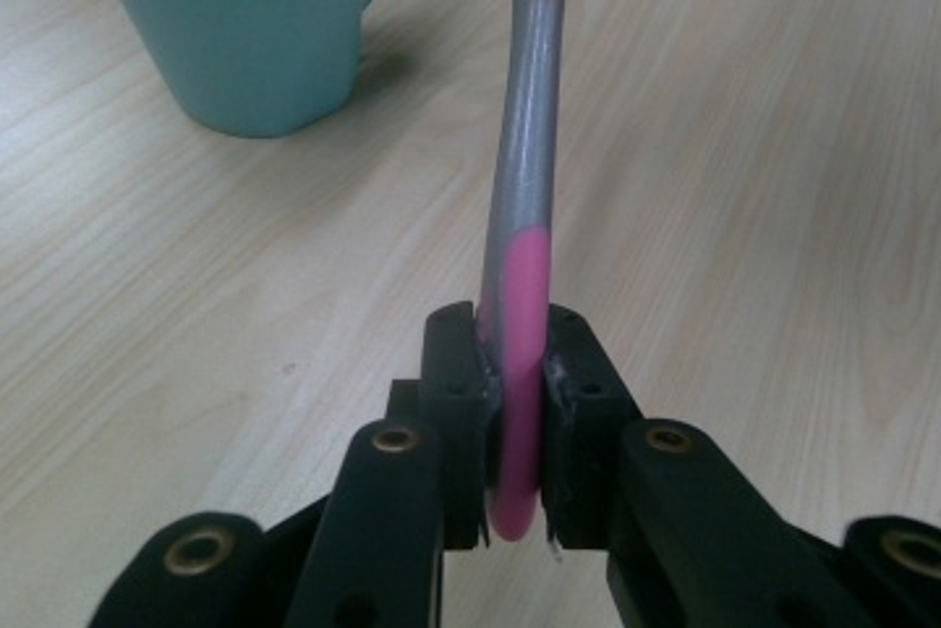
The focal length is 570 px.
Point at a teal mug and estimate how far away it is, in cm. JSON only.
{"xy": [257, 58], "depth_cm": 17.9}
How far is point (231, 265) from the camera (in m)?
0.183
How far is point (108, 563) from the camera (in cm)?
13.9
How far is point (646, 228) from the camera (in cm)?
20.9
